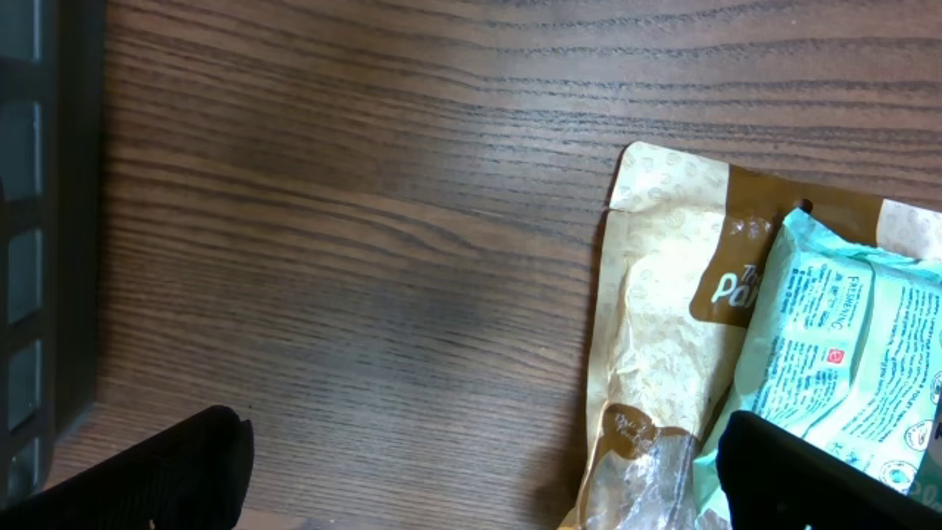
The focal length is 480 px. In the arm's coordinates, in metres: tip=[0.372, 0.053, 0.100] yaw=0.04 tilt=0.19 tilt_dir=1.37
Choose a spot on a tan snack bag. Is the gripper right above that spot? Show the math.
Tan snack bag: at (698, 212)
Going straight down, the gripper lands at: (458, 278)
Error right in the picture ≈ 0.094 m
Error up in the picture ≈ 0.028 m
Picture right, in the arm's axes = (cos(yaw), sin(yaw)) = (cos(0.04), sin(0.04)) = (0.999, 0.040)
Picture up, in the arm's axes = (-sin(yaw), cos(yaw)) = (-0.040, 0.999)
Move = error right × picture right + error up × picture up = 0.094 × (0.999, 0.040) + 0.028 × (-0.040, 0.999) = (0.093, 0.032) m
Goal = tip + move = (0.372, 0.053) + (0.093, 0.032) = (0.465, 0.085) m
Distance to move = √(0.093² + 0.032²) = 0.098 m
Lined up (within 0.02 m)? 0.098 ≥ 0.02, so no
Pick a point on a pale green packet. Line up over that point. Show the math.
Pale green packet: at (839, 367)
Going straight down, the gripper lands at: (458, 278)
Error right in the picture ≈ 0.140 m
Error up in the picture ≈ -0.024 m
Picture right, in the arm's axes = (cos(yaw), sin(yaw)) = (cos(0.04), sin(0.04)) = (0.999, 0.040)
Picture up, in the arm's axes = (-sin(yaw), cos(yaw)) = (-0.040, 0.999)
Move = error right × picture right + error up × picture up = 0.140 × (0.999, 0.040) + (-0.024) × (-0.040, 0.999) = (0.141, -0.018) m
Goal = tip + move = (0.372, 0.053) + (0.141, -0.018) = (0.513, 0.035) m
Distance to move = √(0.141² + (-0.018)²) = 0.142 m
Lined up before moving (within 0.02 m)? 0.142 ≥ 0.02, so no
